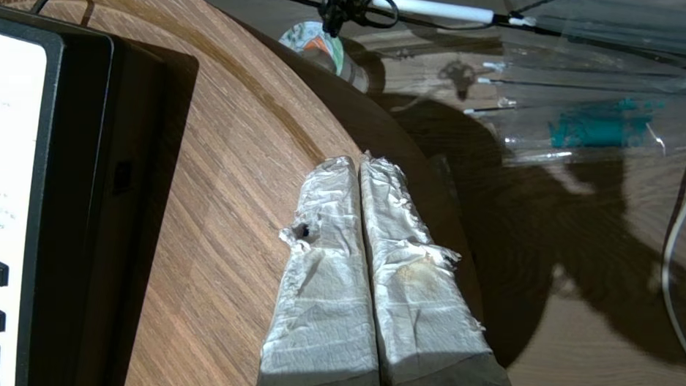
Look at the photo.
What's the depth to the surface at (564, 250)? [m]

around 0.693m

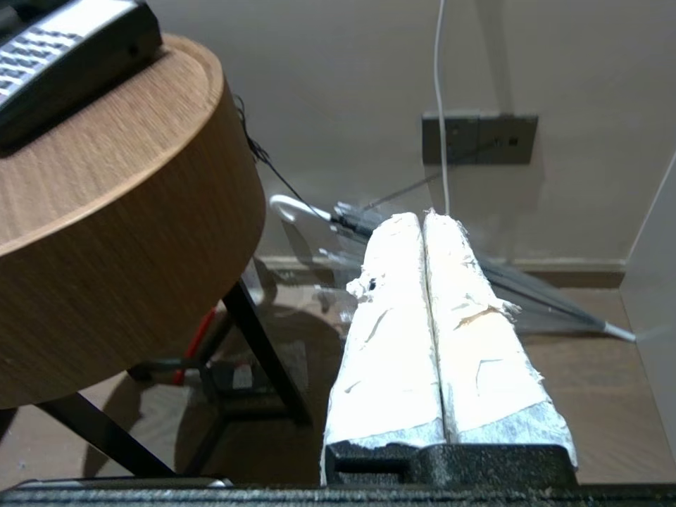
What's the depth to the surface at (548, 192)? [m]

around 0.766m

